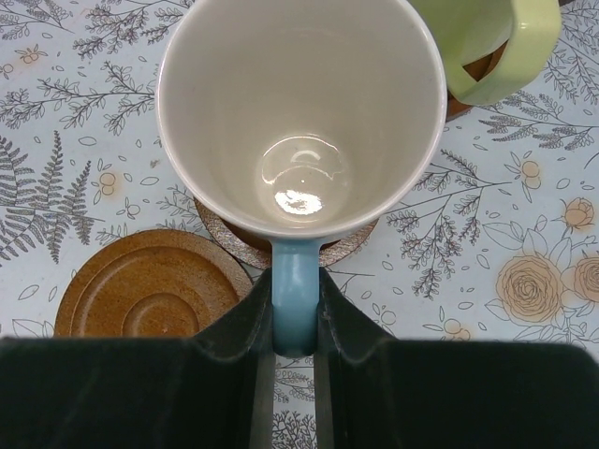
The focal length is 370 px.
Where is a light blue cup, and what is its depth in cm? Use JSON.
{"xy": [300, 108], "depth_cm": 15.2}
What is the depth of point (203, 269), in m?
0.20
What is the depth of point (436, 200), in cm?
21.7
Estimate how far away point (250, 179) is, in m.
0.16
